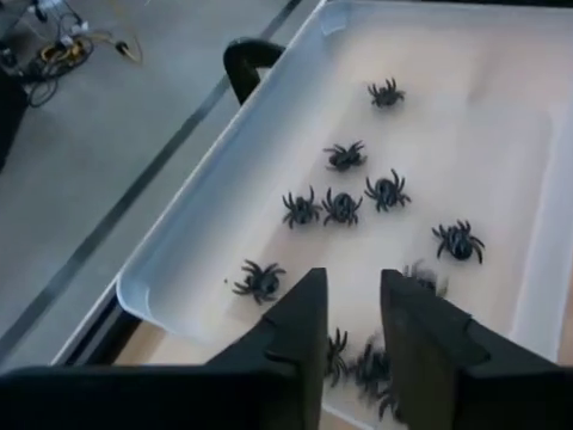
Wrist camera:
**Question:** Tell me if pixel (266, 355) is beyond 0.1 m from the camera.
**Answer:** No

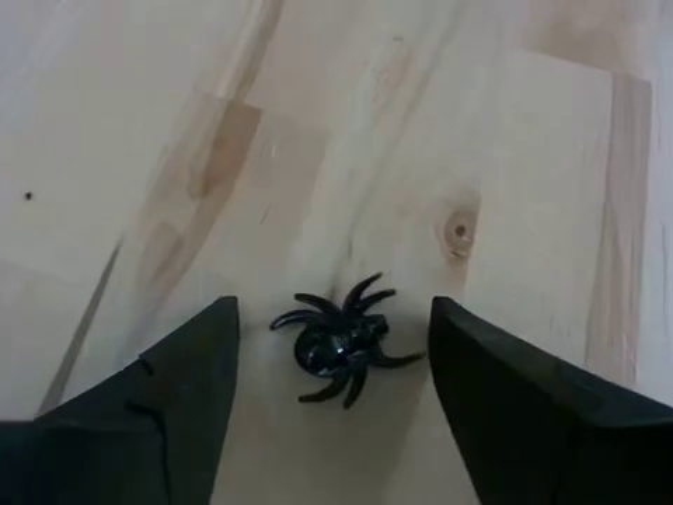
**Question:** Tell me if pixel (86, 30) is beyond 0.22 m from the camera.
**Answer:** No

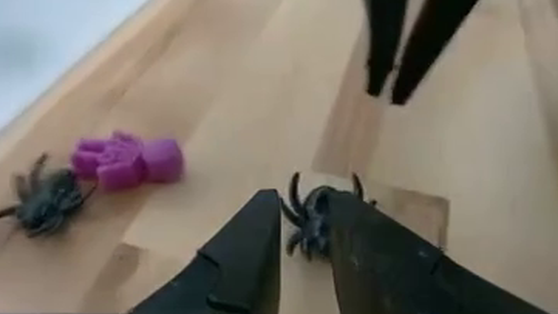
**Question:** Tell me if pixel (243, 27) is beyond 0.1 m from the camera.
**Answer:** Yes

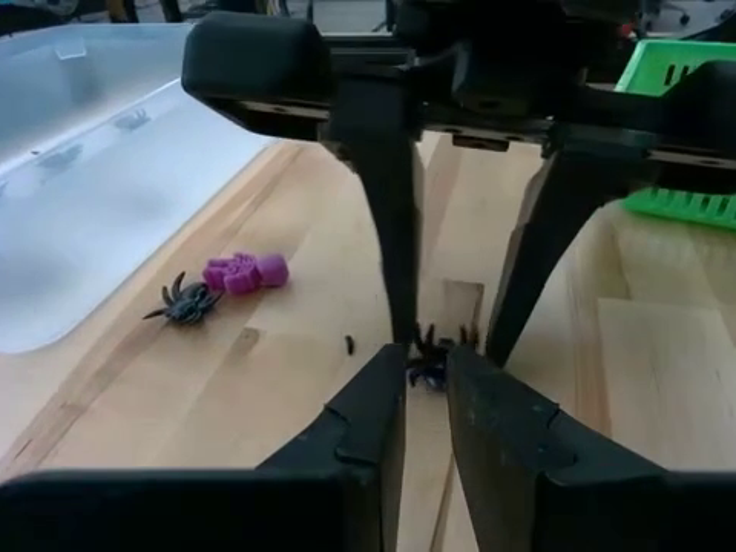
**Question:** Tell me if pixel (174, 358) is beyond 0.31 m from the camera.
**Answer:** No

